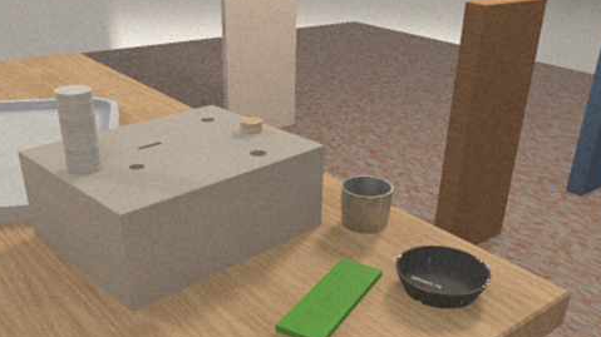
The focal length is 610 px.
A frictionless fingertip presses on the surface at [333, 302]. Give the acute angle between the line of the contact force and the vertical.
0°.
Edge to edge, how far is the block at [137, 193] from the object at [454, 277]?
3 inches.
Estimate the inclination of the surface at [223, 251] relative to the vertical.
0°.
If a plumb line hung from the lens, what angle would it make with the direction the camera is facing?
68°.
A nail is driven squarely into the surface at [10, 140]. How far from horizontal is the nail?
90°.
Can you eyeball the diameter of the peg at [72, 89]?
1 inch.
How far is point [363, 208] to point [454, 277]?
4 inches.
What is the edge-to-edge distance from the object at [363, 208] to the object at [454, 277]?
2 inches.
